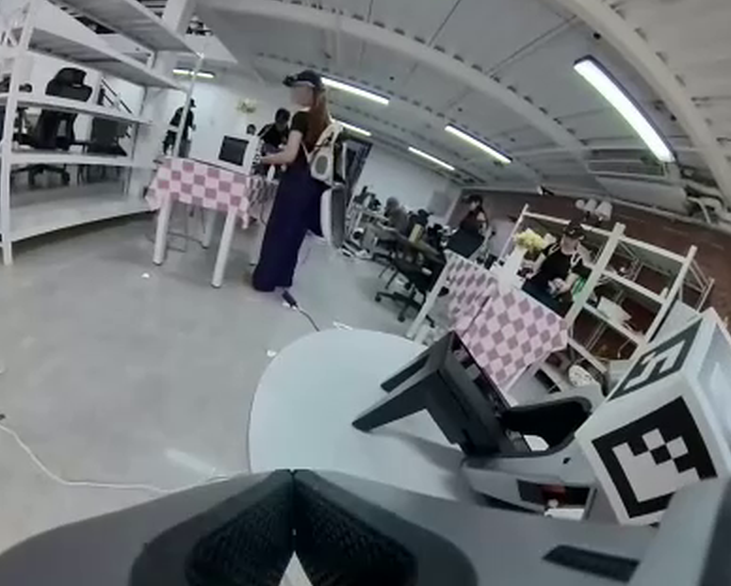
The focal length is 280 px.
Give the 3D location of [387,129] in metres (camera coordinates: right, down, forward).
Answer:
(0.516, -3.095, 5.247)

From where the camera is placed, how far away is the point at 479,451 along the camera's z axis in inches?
8.48

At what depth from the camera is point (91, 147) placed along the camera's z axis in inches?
80.26

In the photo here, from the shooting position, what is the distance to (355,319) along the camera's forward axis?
230.4 cm

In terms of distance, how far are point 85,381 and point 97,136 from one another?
2952 millimetres

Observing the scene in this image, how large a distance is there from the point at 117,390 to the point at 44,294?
2.735ft

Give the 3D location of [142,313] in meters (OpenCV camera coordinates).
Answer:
(-1.124, 0.078, 1.158)

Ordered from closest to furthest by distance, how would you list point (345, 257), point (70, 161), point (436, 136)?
point (70, 161), point (345, 257), point (436, 136)

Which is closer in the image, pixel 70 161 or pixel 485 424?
pixel 485 424

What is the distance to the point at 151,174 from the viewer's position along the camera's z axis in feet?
8.78

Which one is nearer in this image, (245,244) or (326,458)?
(326,458)

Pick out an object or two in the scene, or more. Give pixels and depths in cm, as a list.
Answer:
- telephone (468,406): 21.3 cm

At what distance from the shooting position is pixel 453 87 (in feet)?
12.33

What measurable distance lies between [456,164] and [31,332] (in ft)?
20.80

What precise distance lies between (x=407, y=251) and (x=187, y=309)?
2634 millimetres

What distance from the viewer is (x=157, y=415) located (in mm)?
740

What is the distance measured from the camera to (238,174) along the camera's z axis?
153.0 centimetres

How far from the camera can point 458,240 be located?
283.7 cm
